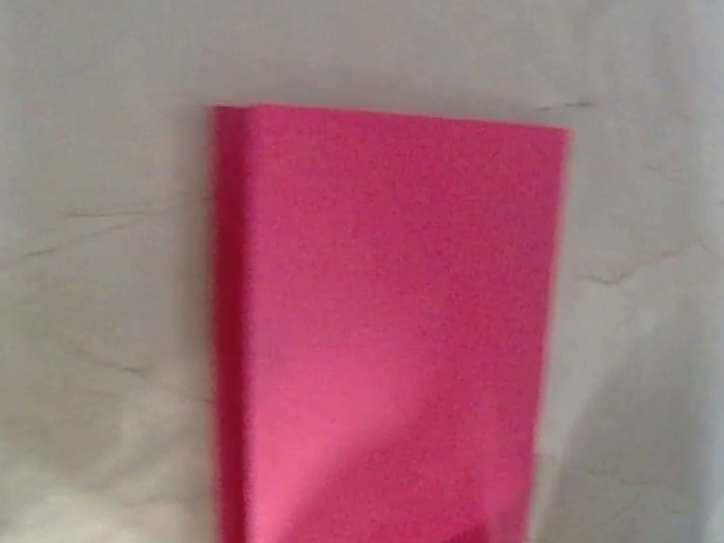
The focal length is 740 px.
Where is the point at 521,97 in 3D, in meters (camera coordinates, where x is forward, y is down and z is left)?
(0.170, -0.039, -0.036)

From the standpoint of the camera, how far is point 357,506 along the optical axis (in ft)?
0.46

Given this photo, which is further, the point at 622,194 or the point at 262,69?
the point at 622,194

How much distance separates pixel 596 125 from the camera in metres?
0.19

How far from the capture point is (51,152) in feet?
0.33

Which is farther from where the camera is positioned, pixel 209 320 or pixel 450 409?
pixel 450 409

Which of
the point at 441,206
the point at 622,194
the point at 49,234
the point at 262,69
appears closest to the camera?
the point at 49,234

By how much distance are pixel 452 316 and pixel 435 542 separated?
52 millimetres

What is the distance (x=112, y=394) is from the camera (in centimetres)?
11.2

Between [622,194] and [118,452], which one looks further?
[622,194]

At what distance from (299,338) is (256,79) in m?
0.04

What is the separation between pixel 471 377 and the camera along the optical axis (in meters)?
0.16

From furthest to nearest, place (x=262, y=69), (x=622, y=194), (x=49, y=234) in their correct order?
(x=622, y=194) → (x=262, y=69) → (x=49, y=234)

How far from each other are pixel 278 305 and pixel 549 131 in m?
0.08

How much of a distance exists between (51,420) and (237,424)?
33 millimetres

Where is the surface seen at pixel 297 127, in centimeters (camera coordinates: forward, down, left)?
(12.0, -2.3, 1.0)

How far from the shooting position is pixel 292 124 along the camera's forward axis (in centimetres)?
11.9

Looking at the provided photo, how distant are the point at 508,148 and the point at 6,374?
107 mm

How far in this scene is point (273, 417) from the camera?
124 mm

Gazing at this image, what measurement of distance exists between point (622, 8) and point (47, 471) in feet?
0.56

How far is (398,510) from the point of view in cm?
14.9

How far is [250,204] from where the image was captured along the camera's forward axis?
11.7cm

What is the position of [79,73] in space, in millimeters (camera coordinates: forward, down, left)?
(102, -27, 39)
